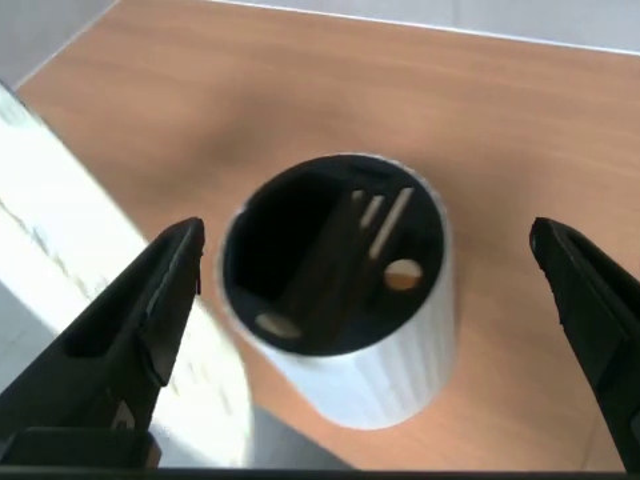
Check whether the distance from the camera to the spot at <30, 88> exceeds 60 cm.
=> Yes
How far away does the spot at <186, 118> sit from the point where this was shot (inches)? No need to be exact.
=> 30
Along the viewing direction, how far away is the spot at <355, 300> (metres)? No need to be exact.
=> 0.26
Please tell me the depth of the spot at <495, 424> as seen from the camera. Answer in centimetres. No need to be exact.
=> 38
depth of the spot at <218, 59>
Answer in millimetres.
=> 841
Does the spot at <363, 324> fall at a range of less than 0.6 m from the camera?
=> Yes
